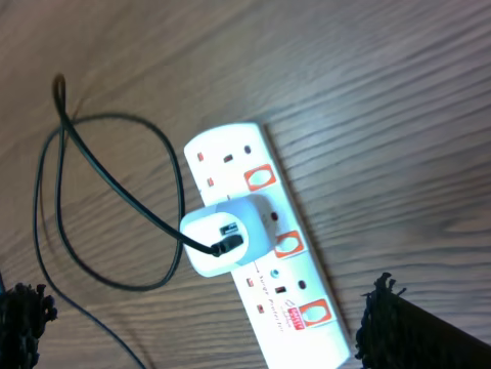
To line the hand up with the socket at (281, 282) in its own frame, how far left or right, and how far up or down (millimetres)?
Right 57 mm, down 103 mm
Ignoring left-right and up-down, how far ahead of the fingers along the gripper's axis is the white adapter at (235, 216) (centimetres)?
About 12.6 cm
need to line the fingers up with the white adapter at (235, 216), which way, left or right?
Right
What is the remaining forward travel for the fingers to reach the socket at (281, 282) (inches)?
About 5.0 in
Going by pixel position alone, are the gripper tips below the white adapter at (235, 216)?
Yes
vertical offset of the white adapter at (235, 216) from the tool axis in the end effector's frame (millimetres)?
Down 44 mm
